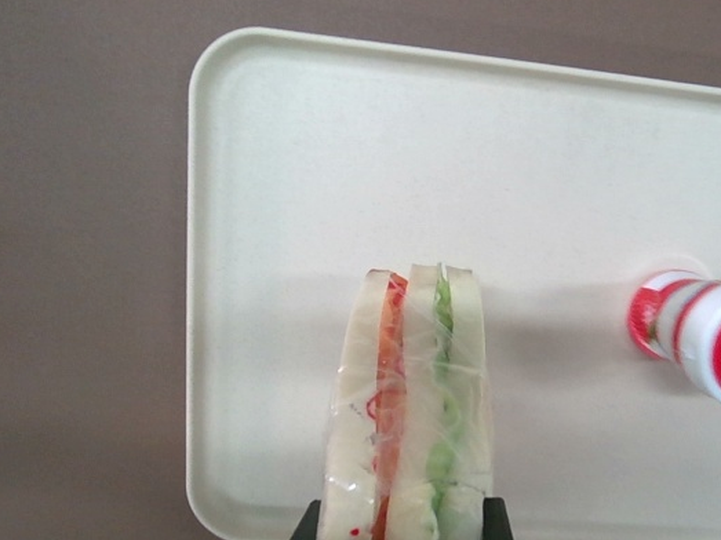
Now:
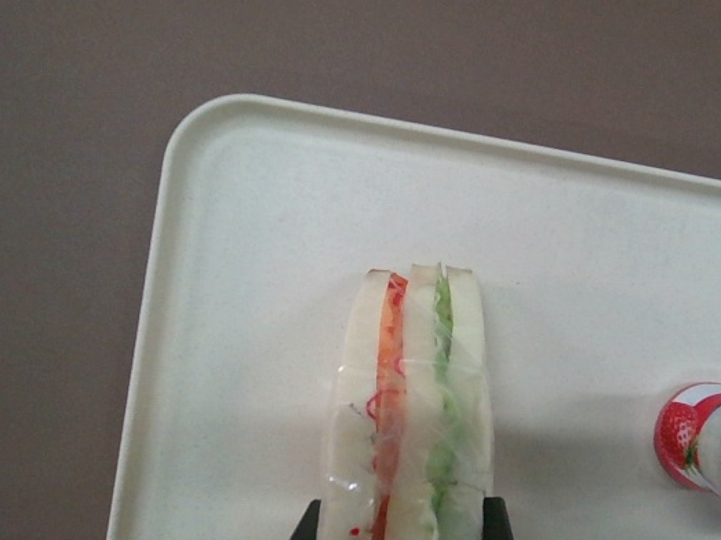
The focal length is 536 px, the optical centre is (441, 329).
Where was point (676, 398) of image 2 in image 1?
[645, 284]
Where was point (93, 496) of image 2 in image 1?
[168, 383]
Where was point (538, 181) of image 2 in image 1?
[523, 93]
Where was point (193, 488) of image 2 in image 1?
[247, 374]
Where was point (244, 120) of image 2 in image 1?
[254, 51]
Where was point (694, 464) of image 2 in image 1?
[655, 339]
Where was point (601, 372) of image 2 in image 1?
[581, 265]
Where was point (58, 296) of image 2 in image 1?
[115, 222]
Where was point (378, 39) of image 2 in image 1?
out of view
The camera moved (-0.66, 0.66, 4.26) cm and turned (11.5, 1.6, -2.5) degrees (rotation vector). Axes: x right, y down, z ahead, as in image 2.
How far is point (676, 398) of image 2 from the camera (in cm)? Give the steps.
In image 1: (645, 284)
Lens distortion: small
Without the rotation = (645, 284) rotated by (-11.5, -1.6, 2.5) degrees = (628, 400)
Parallax in x = 628 − 676 = -48 px
Pixels from centre = 628 − 441 = 187 px
Depth = (focal length × move right − pixels from centre × move ahead) / parallax = (536 × (-0.66) − 187 × 4.26) / (-48) = (-353.76 − 796.62) / (-48) = -1150.38 / (-48) = 24.0 cm
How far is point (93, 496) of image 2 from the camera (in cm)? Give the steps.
In image 1: (168, 383)
Lens distortion: small
Without the rotation = (168, 383) rotated by (-11.5, -1.6, 2.5) degrees = (133, 484)
Parallax in x = 133 − 93 = 40 px
Pixels from centre = 133 − 441 = -308 px
Depth = (focal length × move right − pixels from centre × move ahead) / parallax = (536 × (-0.66) − (-308) × 4.26) / 40 = (-353.76 − (-1312.08)) / 40 = 958.32 / 40 = 24.0 cm
